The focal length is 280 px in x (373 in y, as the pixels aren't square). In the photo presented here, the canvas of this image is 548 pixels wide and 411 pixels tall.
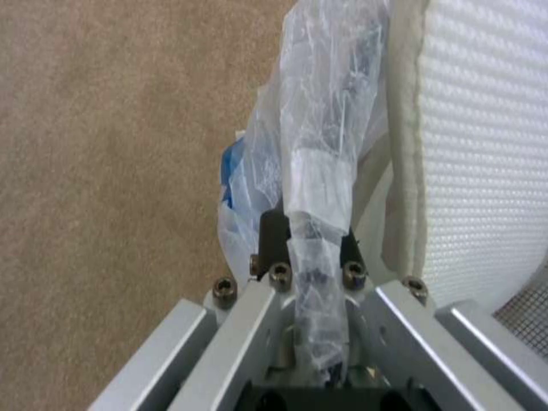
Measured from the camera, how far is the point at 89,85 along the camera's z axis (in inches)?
16.73

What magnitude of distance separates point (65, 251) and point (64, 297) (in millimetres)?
45

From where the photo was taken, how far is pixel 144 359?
66 mm

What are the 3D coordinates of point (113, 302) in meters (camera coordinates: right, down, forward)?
(-0.204, 0.091, 0.352)

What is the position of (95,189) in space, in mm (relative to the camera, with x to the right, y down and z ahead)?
(-248, -19, 384)

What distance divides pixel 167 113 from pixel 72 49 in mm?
168

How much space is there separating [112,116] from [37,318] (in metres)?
0.23

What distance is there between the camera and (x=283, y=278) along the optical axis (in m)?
0.10

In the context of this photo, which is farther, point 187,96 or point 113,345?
point 187,96

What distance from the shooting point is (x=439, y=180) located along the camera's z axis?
12.2cm

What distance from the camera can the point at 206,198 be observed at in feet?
1.36

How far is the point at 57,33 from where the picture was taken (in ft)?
1.44

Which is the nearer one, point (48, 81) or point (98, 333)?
point (98, 333)

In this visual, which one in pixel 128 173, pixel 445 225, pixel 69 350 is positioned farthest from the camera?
pixel 128 173

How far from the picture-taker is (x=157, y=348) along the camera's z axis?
69 millimetres

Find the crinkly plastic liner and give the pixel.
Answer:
(319, 172)

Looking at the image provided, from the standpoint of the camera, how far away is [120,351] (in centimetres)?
34.1

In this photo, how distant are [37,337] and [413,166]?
41.6 cm
